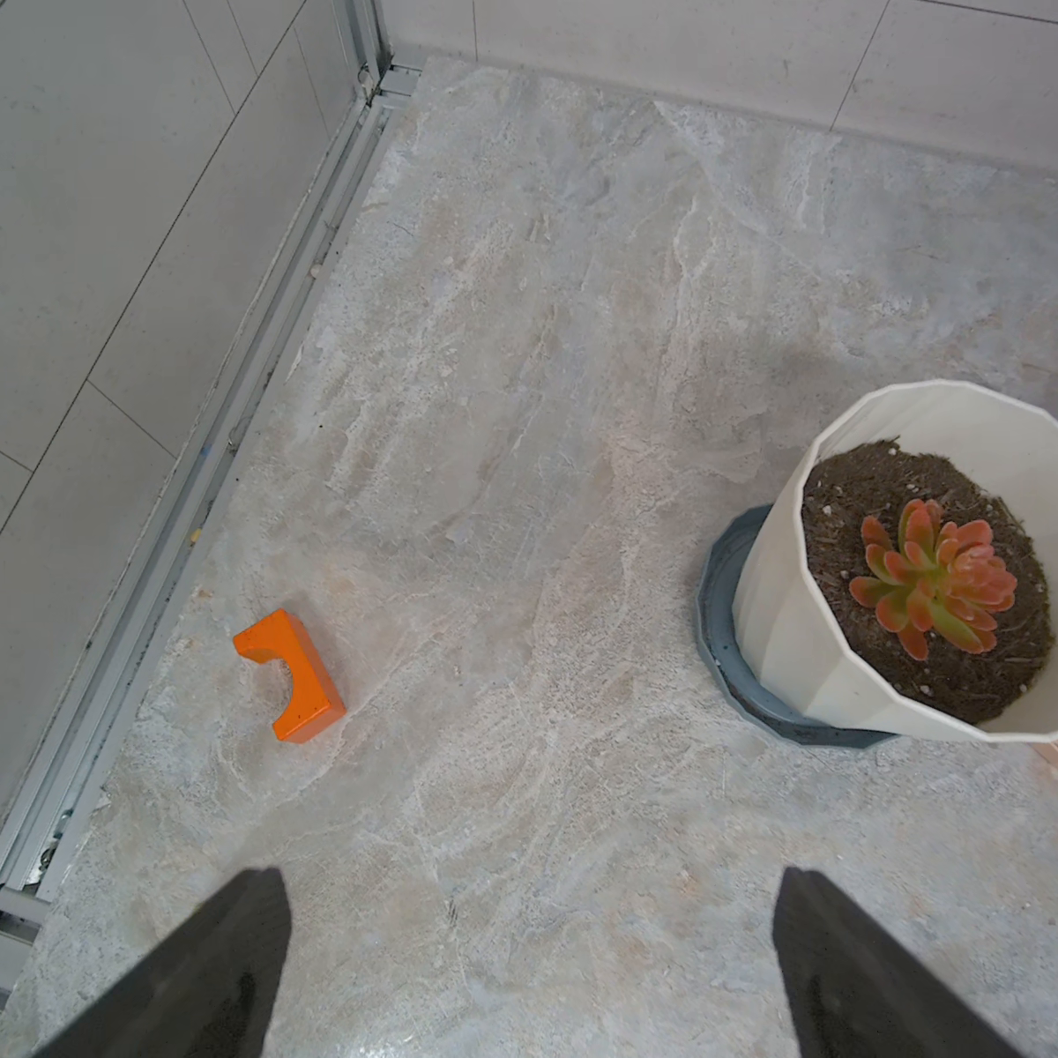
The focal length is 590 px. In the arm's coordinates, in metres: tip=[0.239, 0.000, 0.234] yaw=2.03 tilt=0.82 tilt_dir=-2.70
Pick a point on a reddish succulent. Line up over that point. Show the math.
Reddish succulent: at (942, 582)
Spot straight below the gripper: (527, 819)
Error right in the picture ≈ 0.172 m
Error up in the picture ≈ 0.088 m
Picture right, in the arm's axes = (cos(yaw), sin(yaw)) = (cos(2.03), sin(2.03)) = (-0.443, 0.896)
Picture up, in the arm's axes = (-sin(yaw), cos(yaw)) = (-0.896, -0.443)
Move = error right · picture right + error up · picture up = 0.172 · (-0.443, 0.896) + 0.088 · (-0.896, -0.443) = (-0.155, 0.115) m
Target = tip + move = (0.239, 0.000) + (-0.155, 0.115) = (0.084, 0.115) m
Length of the move = √((-0.155)² + 0.115²) = 0.193 m
Lined up before moving (within 0.02 m)? 0.193 ≥ 0.02, so no
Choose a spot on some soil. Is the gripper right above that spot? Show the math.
Soil: at (871, 479)
Spot straight below the gripper: (527, 819)
Error right in the picture ≈ 0.162 m
Error up in the picture ≈ 0.141 m
Picture right, in the arm's axes = (cos(yaw), sin(yaw)) = (cos(2.03), sin(2.03)) = (-0.443, 0.896)
Picture up, in the arm's axes = (-sin(yaw), cos(yaw)) = (-0.896, -0.443)
Move = error right · picture right + error up · picture up = 0.162 · (-0.443, 0.896) + 0.141 · (-0.896, -0.443) = (-0.198, 0.083) m
Target = tip + move = (0.239, 0.000) + (-0.198, 0.083) = (0.041, 0.083) m
Length of the move = √((-0.198)² + 0.083²) = 0.215 m
Lined up (within 0.02 m)? 0.215 ≥ 0.02, so no
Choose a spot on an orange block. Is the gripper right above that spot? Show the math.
Orange block: at (278, 637)
Spot straight below the gripper: (527, 819)
Error right in the picture ≈ -0.131 m
Error up in the picture ≈ 0.085 m
Picture right, in the arm's axes = (cos(yaw), sin(yaw)) = (cos(2.03), sin(2.03)) = (-0.443, 0.896)
Picture up, in the arm's axes = (-sin(yaw), cos(yaw)) = (-0.896, -0.443)
Move = error right · picture right + error up · picture up = -0.131 · (-0.443, 0.896) + 0.085 · (-0.896, -0.443) = (-0.018, -0.155) m
Target = tip + move = (0.239, 0.000) + (-0.018, -0.155) = (0.221, -0.155) m
Length of the move = √((-0.018)² + (-0.155)²) = 0.156 m
Lined up (within 0.02 m)? 0.156 ≥ 0.02, so no
